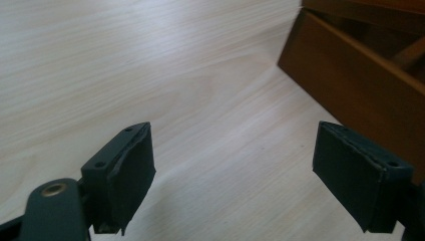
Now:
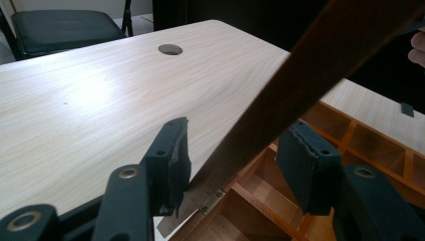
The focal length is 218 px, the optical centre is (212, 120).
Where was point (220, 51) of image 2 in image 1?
out of view
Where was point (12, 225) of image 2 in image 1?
on the gripper
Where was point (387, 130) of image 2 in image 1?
out of view
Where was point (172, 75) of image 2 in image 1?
out of view
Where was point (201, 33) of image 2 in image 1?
out of view
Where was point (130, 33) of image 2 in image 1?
out of view
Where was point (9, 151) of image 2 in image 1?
out of view
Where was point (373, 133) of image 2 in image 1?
out of view
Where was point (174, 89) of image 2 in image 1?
out of view
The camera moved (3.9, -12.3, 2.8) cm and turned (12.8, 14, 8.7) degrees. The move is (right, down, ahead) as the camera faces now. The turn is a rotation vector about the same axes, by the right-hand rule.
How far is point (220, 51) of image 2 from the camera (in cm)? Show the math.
Same point in image 1: out of view, so can't triangulate
Depth by eye ≈ 47.7 cm
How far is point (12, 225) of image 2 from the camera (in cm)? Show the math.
Same point in image 1: it moves with the camera, so can't triangulate
Depth by eye ≈ 4.9 cm
